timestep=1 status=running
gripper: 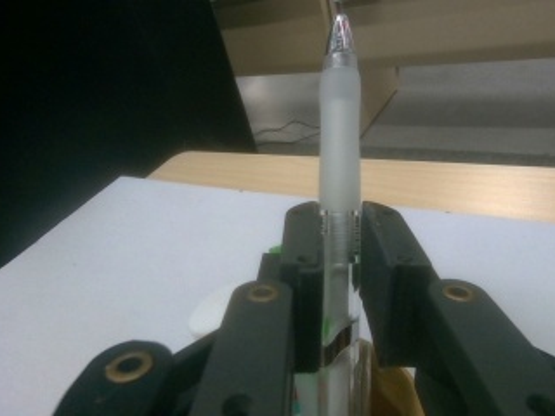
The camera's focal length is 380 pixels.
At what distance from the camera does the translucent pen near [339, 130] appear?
Approximately 8.2 centimeters.

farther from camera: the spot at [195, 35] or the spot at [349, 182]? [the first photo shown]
The spot at [195, 35].

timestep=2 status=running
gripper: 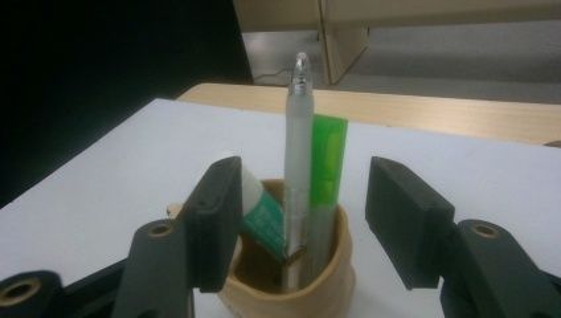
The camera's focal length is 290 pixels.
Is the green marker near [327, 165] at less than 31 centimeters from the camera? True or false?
True.

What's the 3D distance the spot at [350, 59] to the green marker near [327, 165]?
Approximately 187.1 centimeters.

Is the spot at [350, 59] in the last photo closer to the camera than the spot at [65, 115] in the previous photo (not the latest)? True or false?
False.

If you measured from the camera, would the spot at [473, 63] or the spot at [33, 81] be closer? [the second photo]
The spot at [33, 81].

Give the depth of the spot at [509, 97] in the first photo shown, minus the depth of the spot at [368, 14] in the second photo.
32.9 centimeters.

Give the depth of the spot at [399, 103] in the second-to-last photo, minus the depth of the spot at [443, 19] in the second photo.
67.0 centimeters.

